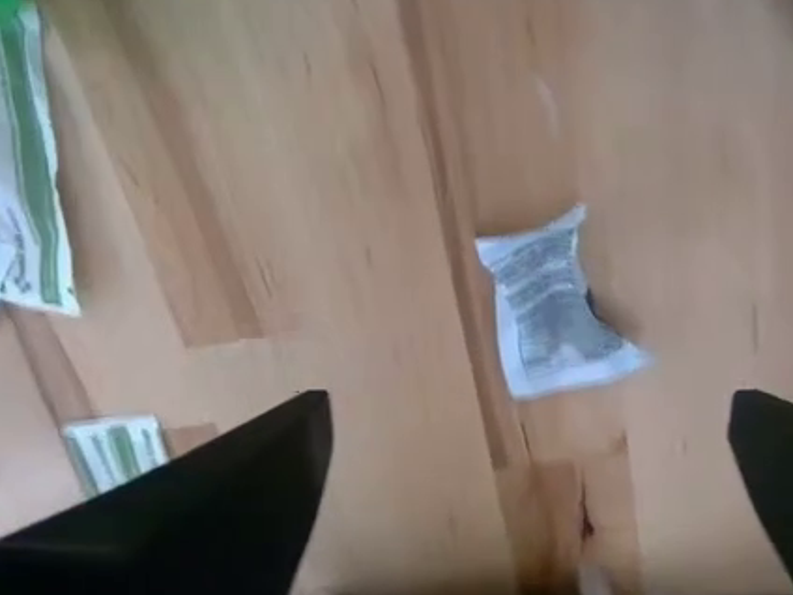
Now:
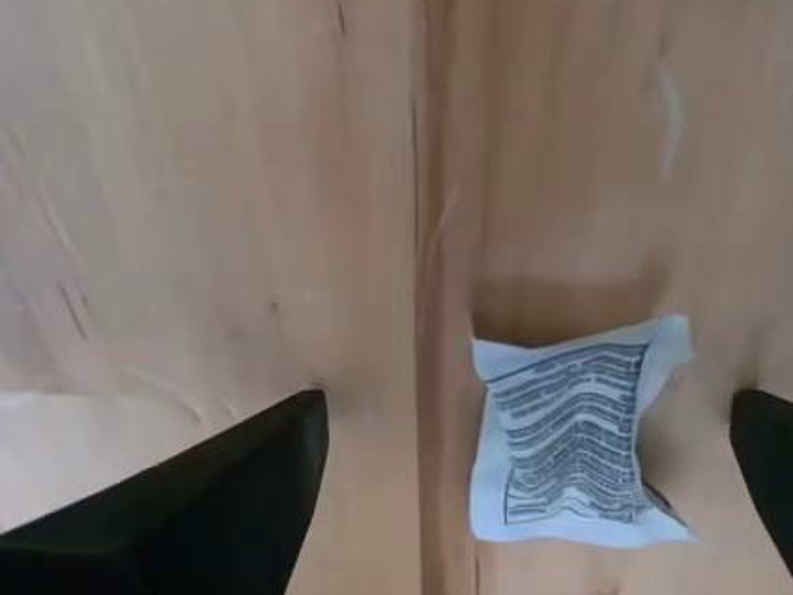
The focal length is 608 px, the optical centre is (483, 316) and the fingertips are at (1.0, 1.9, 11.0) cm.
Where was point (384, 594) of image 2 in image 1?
[465, 464]
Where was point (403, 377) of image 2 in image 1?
[446, 285]
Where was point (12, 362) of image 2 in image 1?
[234, 319]
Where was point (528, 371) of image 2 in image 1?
[510, 256]
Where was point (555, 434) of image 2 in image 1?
[538, 298]
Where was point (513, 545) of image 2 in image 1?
[542, 402]
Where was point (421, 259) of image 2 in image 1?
[442, 208]
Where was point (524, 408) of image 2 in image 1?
[512, 279]
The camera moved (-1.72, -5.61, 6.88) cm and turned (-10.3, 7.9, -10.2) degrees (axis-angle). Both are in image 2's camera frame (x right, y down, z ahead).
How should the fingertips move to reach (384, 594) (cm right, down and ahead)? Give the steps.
In image 1: (465, 464)
Lens distortion: small
Corrected for the turn = (465, 464) rotated by (10.3, -7.9, 10.2) degrees = (366, 341)
Shift in y = 341 − 594 = -253 px
Pixels from centre = 341 − 316 = 25 px
Depth = (focal length × move down − pixels from centre × move ahead) / shift = (608 × (-5.61) − 25 × 6.88) / (-253) = (-3410.88 − 172) / (-253) = -3582.88 / (-253) = 14.2 cm
Right of the camera = (x − centre x) × depth / focal length = (384 − 483) × 14.2 / 608 = -2.3 cm
Down from the camera = (y − centre y) × depth / focal length = (594 − 316) × 14.2 / 608 = 6.5 cm
From the fingertips = (right, down, depth) − fingertips = (-2.3, 6.5, 14.2) − (1.0, 1.9, 11.0) = (-3.3, 4.6, 3.2) cm
Between the fingers? no
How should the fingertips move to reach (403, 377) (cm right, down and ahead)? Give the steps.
In image 1: (446, 285)
Lens distortion: small
Corrected for the turn = (446, 285) rotated by (10.3, -7.9, 10.2) degrees = (375, 158)
Shift in y = 158 − 377 = -219 px
Pixels from centre = 158 − 316 = -158 px
Depth = (focal length × move down − pixels from centre × move ahead) / shift = (608 × (-5.61) − (-158) × 6.88) / (-219) = (-3410.88 − (-1087.04)) / (-219) = -2323.84 / (-219) = 10.6 cm
Right of the camera = (x − centre x) × depth / focal length = (403 − 483) × 10.6 / 608 = -1.4 cm
Down from the camera = (y − centre y) × depth / focal length = (377 − 316) × 10.6 / 608 = 1.1 cm
From the fingertips = (right, down, depth) − fingertips = (-1.4, 1.1, 10.6) − (1.0, 1.9, 11.0) = (-2.4, -0.8, -0.4) cm
Between the fingers? maybe
